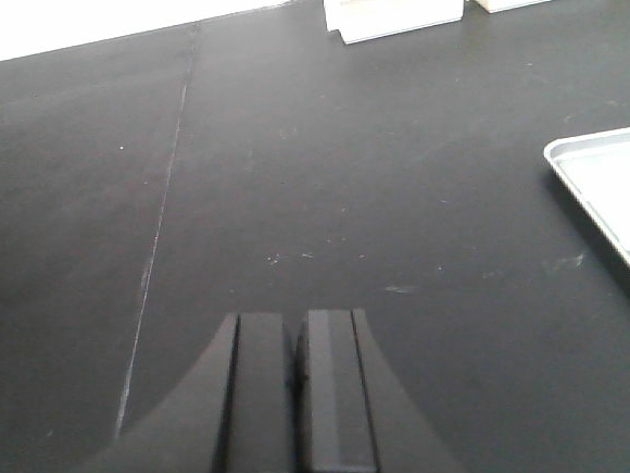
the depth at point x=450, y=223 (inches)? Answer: about 13 inches
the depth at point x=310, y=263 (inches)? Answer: about 13 inches
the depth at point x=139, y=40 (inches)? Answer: about 28 inches
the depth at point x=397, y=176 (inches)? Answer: about 15 inches
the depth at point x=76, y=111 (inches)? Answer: about 22 inches
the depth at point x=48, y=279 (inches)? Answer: about 14 inches
